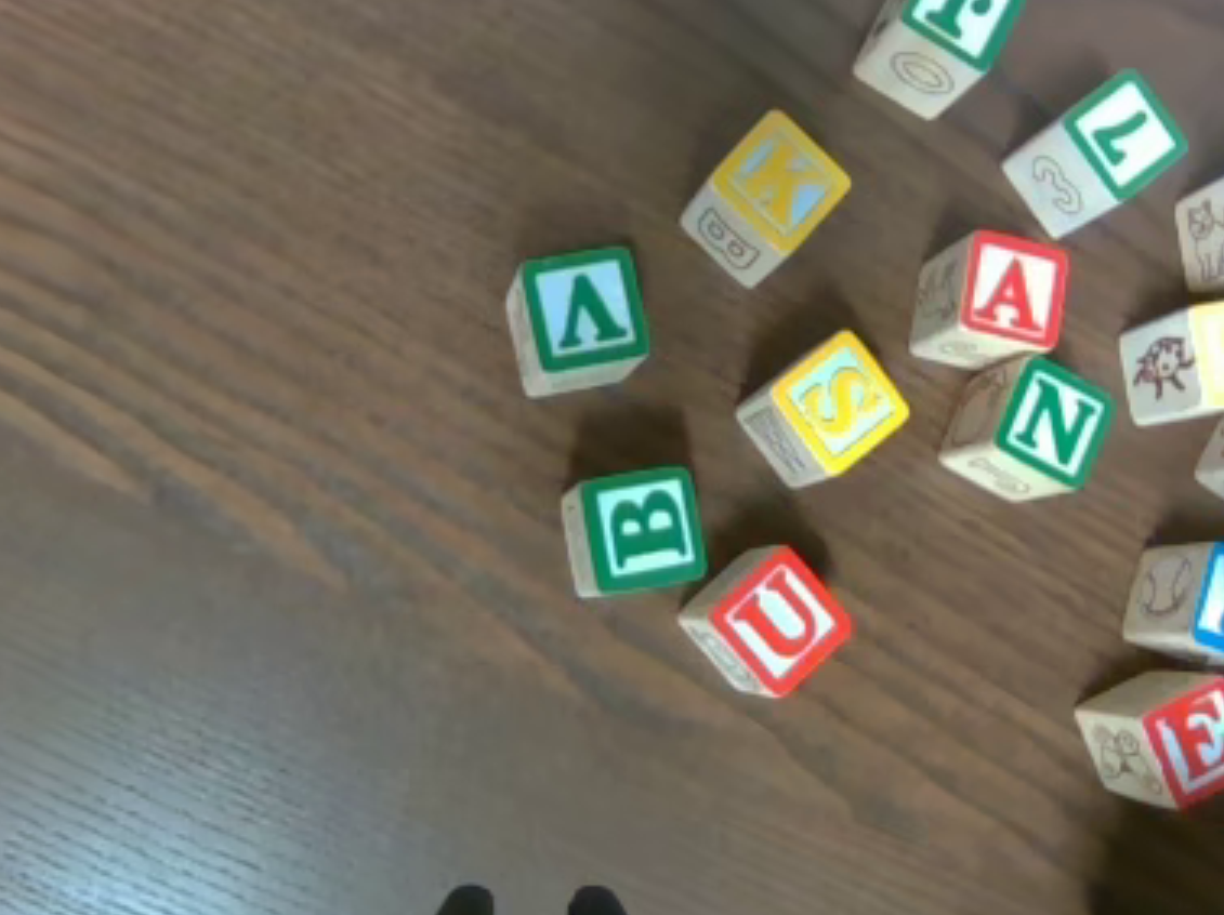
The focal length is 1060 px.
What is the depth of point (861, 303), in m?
0.32
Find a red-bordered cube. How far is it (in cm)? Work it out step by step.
Position in the image: (767, 624)
Opposite edges: (724, 574), (812, 674)
Size in the image = √((812 - 724)² + (674 - 574)²) = 133 px
Actual size ≈ 3.5 cm
Depth = focal length × actual size / size in the image = 1060 × 3.5 / 133 = 27.9 cm
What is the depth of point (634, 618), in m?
0.31
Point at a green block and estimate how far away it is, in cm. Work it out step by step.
Position in the image: (631, 511)
Opposite edges: (570, 543), (698, 521)
Size in the image = √((698 - 570)² + (543 - 521)²) = 130 px
Actual size ≈ 3.4 cm
Depth = focal length × actual size / size in the image = 1060 × 3.4 / 130 = 27.7 cm
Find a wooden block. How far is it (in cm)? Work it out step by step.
Position in the image: (767, 196)
Opposite edges: (715, 255), (814, 144)
Size in the image = √((814 - 715)² + (255 - 144)²) = 149 px
Actual size ≈ 3.9 cm
Depth = focal length × actual size / size in the image = 1060 × 3.9 / 149 = 27.7 cm
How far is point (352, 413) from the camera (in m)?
0.30
